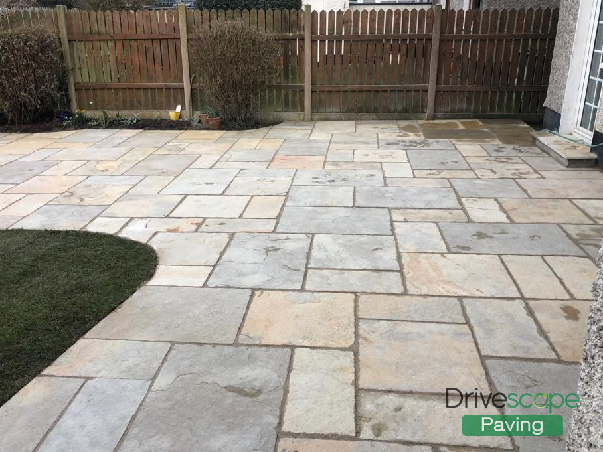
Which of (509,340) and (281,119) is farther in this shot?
(281,119)

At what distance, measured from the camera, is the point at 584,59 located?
6.31 meters

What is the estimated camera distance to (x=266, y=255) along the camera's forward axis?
3.67 metres

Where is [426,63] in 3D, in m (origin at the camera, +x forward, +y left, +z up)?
(7.96, -1.86, 2.44)

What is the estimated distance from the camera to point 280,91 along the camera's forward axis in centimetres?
824

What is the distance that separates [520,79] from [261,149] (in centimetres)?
413

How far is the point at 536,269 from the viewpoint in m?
3.39

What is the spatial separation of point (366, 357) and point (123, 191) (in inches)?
133

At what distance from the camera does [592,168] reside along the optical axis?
5.60 meters

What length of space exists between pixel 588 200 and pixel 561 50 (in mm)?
3037

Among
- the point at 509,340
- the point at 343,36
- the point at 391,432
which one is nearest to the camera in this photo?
the point at 391,432

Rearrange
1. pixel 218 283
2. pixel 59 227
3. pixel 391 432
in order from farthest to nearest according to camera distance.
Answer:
pixel 59 227 > pixel 218 283 > pixel 391 432

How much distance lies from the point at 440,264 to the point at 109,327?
2056 millimetres

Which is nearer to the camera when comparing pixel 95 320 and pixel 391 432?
pixel 391 432

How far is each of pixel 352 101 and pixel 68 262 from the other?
571cm

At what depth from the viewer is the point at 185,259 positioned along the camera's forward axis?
3624 mm

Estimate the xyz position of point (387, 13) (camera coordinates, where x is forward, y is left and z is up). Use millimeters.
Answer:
(7782, -1260, 3117)

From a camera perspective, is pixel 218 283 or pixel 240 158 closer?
pixel 218 283

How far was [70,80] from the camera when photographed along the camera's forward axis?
845 centimetres

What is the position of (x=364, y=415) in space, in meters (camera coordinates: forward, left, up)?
(2.16, -0.26, -0.76)

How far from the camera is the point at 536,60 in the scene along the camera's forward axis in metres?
7.77

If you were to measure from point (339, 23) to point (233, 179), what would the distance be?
3711 millimetres

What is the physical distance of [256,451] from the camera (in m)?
1.99
